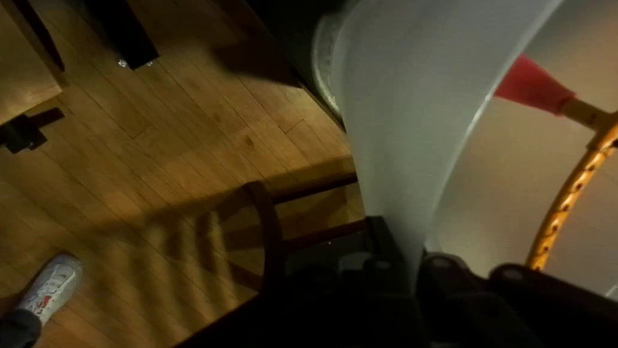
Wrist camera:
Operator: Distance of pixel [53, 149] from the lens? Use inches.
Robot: Around 44.7 inches.
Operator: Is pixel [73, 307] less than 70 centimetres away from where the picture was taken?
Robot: no
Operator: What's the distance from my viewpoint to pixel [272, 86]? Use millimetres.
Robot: 1179 millimetres from the camera.
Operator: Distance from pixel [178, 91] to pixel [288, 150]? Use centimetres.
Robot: Roughly 32.8 centimetres.
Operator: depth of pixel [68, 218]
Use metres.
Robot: Roughly 1.206 metres from the viewpoint.
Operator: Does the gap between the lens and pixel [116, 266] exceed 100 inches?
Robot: no
